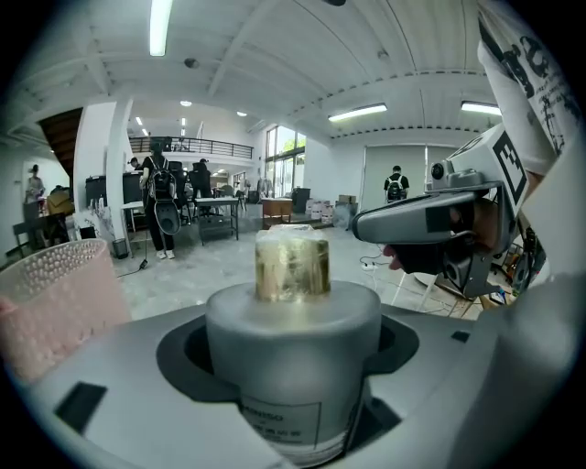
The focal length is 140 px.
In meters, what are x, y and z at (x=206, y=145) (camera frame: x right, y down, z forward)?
(-4.987, -5.087, 6.414)

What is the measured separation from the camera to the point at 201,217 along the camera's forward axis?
2.65 meters

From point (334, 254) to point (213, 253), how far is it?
7.047 ft

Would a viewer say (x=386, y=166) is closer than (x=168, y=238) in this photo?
No

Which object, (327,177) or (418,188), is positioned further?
(327,177)

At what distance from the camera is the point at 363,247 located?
295.0cm

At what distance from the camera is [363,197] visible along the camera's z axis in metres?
4.47

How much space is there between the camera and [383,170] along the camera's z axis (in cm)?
381.7

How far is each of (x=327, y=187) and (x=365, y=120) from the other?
2.79m

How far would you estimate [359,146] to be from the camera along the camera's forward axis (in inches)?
158.77

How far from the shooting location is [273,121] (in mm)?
2992

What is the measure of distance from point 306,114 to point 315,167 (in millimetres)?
2788

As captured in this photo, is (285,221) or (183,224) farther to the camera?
(285,221)

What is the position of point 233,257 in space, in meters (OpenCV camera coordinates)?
(-0.918, 0.384, 2.035)

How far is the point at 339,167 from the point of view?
4784 millimetres

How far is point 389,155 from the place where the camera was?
3.54 m

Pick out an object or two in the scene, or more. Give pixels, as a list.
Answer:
- bottle [294, 339]

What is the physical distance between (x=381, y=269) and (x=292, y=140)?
6.77 meters
